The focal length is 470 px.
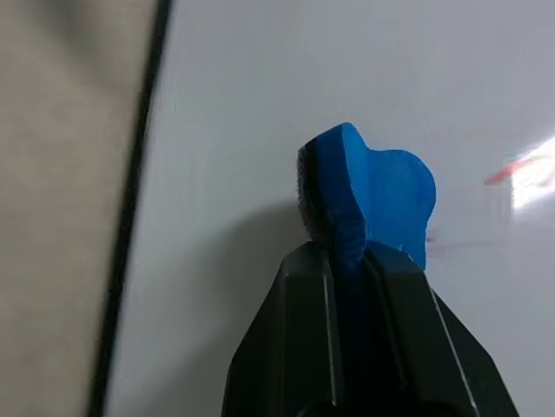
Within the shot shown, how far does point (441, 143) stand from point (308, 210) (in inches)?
2.35

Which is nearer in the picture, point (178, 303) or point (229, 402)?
point (229, 402)

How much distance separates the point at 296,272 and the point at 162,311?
0.170 ft

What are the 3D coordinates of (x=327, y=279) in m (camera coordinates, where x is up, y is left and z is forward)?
(-0.011, -0.008, 0.072)

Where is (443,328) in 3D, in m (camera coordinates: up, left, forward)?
(-0.017, -0.024, 0.066)

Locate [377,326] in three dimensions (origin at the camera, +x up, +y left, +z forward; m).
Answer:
(-0.018, -0.015, 0.072)

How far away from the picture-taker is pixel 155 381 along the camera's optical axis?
10.8cm

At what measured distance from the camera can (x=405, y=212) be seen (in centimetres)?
10.8

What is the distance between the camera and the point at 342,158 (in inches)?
3.76

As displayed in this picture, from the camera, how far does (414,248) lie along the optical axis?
0.105m

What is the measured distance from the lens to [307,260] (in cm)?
8.2

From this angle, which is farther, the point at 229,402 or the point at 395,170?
the point at 395,170

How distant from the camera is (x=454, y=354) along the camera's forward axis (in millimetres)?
63

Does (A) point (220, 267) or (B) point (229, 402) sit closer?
(B) point (229, 402)

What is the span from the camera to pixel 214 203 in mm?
125

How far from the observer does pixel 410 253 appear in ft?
0.337

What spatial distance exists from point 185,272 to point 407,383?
7.0 cm

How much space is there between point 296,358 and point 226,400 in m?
0.011

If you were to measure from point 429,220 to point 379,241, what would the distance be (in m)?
0.039

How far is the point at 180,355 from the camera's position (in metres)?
0.110
